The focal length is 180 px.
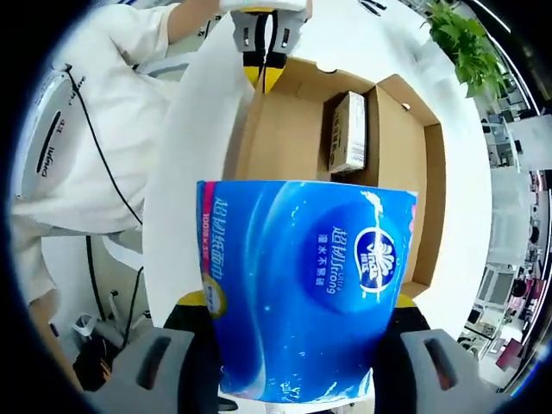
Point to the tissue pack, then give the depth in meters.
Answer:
[302,285], 0.056 meters

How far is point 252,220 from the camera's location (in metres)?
0.058

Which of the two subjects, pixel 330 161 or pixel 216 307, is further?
pixel 330 161

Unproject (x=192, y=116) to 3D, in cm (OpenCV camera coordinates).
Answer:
(-15.6, -15.0, 23.5)

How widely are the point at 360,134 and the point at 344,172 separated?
64 millimetres

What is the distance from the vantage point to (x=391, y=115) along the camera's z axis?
20.4 cm

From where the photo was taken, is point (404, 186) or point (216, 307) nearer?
point (216, 307)

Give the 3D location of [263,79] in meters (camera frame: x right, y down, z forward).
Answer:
(-0.033, -0.164, 0.185)

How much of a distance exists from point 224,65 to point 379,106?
0.908 feet

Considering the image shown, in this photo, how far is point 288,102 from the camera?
0.259 metres

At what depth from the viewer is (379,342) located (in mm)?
57

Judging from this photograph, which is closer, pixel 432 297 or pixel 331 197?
pixel 331 197

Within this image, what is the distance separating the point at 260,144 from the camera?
0.252 meters

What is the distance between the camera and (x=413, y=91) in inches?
7.13

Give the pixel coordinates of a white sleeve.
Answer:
(96, 104)

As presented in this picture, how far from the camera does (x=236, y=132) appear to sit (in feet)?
0.817

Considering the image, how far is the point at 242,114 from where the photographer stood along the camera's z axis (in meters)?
0.250

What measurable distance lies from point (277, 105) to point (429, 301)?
0.588m

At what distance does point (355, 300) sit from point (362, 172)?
0.199m
